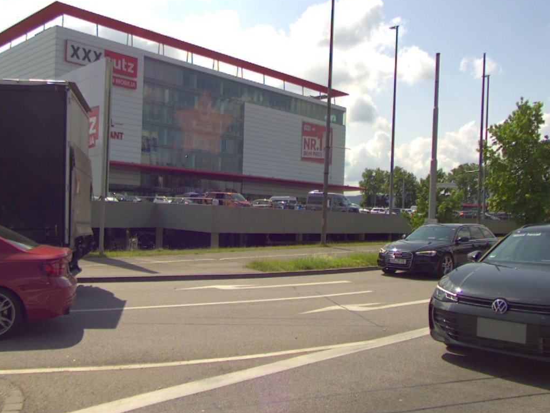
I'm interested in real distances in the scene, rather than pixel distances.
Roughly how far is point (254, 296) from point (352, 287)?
2949 mm

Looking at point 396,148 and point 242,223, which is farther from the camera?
point 396,148

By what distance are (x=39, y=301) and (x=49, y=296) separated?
12cm

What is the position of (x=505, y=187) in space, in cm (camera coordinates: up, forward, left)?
(138, 4627, -1809)

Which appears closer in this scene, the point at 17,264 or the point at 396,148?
the point at 17,264

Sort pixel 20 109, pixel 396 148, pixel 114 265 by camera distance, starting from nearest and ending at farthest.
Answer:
pixel 20 109
pixel 114 265
pixel 396 148

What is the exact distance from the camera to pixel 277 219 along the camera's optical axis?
2904 centimetres

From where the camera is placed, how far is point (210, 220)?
2538 centimetres

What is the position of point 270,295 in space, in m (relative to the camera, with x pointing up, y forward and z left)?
(-1.67, 10.47, 0.12)

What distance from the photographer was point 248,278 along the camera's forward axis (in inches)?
530

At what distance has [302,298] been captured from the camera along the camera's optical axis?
10.4 metres

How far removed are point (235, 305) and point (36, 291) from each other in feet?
12.6

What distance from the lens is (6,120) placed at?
8874mm

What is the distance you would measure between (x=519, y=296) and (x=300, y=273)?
9647 mm

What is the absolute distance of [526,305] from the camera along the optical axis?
5.61 meters

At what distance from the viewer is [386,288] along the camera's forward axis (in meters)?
12.4

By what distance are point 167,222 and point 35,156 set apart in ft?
61.2

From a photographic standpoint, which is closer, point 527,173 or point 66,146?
point 66,146

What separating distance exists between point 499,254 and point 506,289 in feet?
5.02

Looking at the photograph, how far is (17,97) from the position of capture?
29.3 feet

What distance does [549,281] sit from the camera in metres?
5.70

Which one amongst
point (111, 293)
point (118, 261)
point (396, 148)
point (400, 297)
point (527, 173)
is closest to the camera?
point (111, 293)

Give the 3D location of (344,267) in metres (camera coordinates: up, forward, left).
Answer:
(-1.74, 16.48, -2.00)
